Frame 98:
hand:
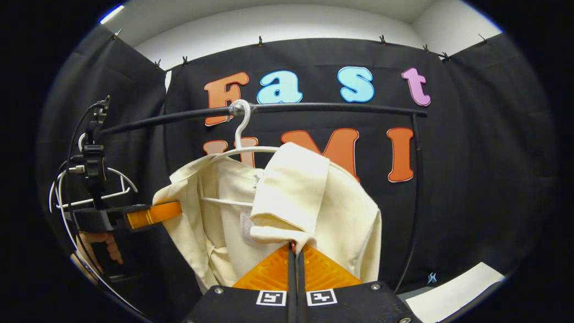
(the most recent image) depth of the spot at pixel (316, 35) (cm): 97.0
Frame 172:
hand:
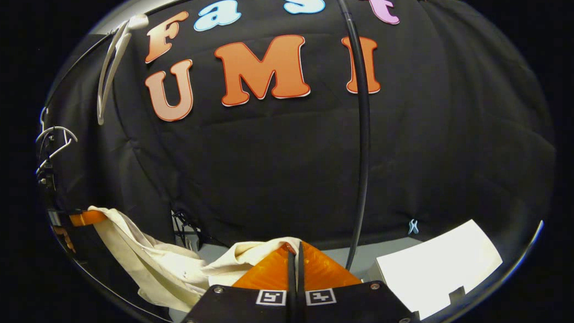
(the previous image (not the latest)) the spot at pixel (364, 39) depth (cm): 88.3
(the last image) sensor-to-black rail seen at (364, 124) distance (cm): 28.7
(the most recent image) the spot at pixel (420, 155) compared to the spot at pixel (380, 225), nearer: spot at pixel (420, 155)
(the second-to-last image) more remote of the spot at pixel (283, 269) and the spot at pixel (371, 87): spot at pixel (371, 87)
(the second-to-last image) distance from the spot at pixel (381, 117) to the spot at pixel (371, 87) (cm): 22.0
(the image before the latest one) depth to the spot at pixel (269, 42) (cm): 97.1
